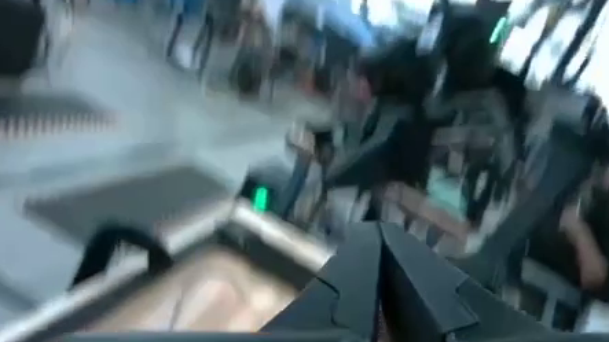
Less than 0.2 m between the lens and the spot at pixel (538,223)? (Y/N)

N

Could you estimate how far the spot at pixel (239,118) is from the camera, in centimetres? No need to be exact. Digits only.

510

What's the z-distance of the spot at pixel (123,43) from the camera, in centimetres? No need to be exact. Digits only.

544

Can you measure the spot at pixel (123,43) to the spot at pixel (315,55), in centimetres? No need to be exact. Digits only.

229

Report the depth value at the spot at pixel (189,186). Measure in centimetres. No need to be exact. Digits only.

302

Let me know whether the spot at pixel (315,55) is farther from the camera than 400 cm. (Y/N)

Y

